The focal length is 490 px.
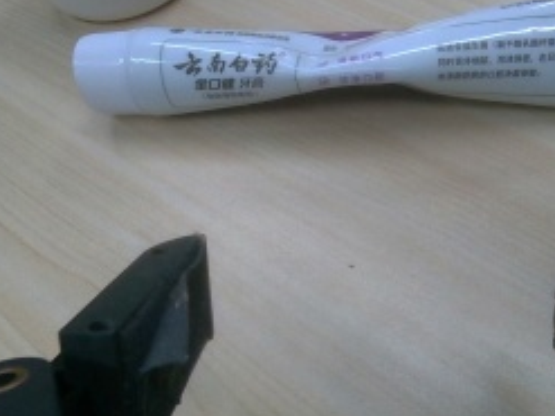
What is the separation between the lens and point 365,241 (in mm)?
145

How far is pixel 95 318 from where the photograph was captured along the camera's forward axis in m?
0.068

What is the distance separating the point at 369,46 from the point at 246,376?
10.4 centimetres

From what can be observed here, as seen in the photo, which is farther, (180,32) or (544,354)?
(180,32)

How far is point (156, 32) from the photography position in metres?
0.168

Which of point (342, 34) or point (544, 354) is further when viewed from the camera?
point (342, 34)

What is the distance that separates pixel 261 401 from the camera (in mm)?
126

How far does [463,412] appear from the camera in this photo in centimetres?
11.5

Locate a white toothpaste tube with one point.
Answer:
(392, 61)

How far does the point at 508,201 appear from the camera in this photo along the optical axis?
0.142m

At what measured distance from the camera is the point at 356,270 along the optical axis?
140mm

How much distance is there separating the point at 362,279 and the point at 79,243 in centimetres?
9.1

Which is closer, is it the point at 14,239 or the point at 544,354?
the point at 544,354

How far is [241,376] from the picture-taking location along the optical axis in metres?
0.131

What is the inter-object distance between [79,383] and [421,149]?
0.125 m

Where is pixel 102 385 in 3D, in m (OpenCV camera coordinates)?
(-0.022, 0.023, 0.065)

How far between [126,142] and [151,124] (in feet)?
0.036

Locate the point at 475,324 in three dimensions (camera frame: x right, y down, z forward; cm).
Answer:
(5.3, 3.2, 12.5)
